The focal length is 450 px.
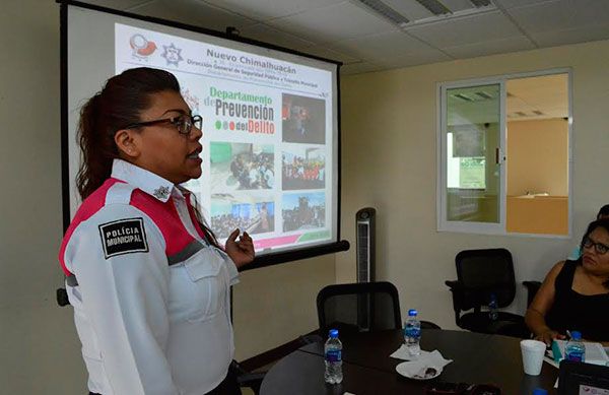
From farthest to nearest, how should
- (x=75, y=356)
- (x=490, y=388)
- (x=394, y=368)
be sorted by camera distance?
(x=75, y=356) > (x=394, y=368) > (x=490, y=388)

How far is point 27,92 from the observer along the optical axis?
2.28 meters

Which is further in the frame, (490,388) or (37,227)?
(37,227)

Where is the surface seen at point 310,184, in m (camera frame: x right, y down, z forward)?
(0.04, -0.10, 3.32)

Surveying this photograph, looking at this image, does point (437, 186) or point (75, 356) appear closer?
point (75, 356)

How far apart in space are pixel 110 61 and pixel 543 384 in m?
2.33

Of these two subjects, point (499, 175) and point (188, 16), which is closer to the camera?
point (188, 16)

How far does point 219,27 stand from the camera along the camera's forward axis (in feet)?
9.86

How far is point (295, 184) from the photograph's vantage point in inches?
127

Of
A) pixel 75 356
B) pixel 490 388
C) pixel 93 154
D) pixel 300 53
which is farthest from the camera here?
pixel 300 53

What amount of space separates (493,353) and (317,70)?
229 cm

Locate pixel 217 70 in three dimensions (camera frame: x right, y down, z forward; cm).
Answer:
(-52, -76, 268)

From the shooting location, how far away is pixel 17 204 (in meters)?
2.26

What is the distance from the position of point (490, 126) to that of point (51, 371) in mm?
3679

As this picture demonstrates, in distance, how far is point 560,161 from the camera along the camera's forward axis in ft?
28.7

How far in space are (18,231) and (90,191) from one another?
1.42 m

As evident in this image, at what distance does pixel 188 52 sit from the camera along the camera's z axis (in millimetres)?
2541

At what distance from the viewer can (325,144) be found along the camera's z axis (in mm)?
3457

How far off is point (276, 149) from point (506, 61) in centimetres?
216

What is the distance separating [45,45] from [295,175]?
5.52 feet

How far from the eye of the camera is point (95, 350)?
3.34 feet

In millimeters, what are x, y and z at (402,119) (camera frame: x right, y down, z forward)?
(930, -742, 4258)

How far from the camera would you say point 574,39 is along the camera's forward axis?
10.9 ft
